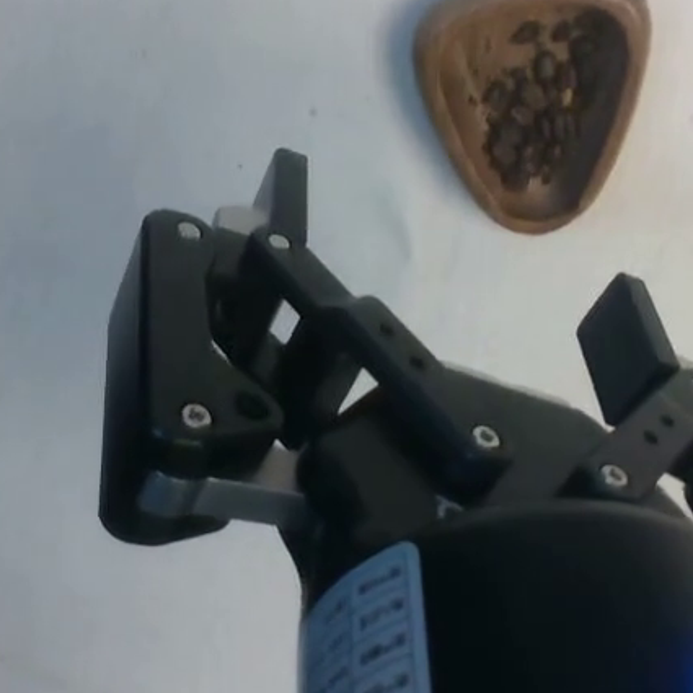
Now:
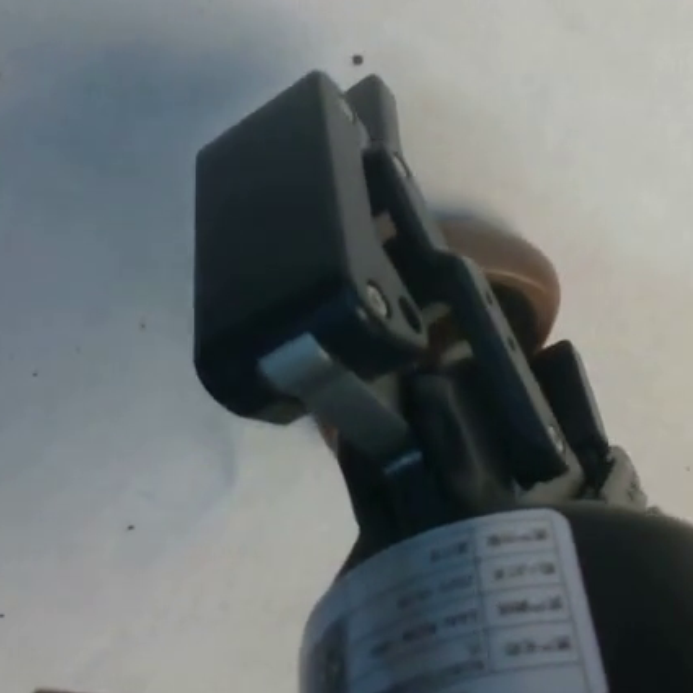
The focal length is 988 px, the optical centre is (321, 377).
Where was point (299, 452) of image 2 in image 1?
[465, 210]
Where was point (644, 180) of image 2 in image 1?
out of view
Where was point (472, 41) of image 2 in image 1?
out of view
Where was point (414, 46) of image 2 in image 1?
out of view
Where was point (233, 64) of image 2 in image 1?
out of view
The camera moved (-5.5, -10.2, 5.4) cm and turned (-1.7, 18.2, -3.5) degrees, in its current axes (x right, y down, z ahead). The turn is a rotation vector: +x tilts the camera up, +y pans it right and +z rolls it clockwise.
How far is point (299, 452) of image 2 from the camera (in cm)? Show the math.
Same point in image 1: (465, 210)
Lens distortion: small
Corrected for the turn = (465, 210) rotated by (1.7, -18.2, 3.5) degrees = (160, 178)
Disparity in y = 178 - 452 = -274 px
Pixels from centre = 178 - 377 = -199 px
Depth = (focal length * move down - pixels from centre * move ahead) / disparity = (988 * (-10.2) - (-199) * 5.4) / (-274) = (-10077.6 - (-1074.6)) / (-274) = -9003 / (-274) = 32.9 cm
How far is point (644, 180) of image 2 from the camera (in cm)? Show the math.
Same point in image 1: out of view, so can't triangulate
Depth ≈ 27.4 cm
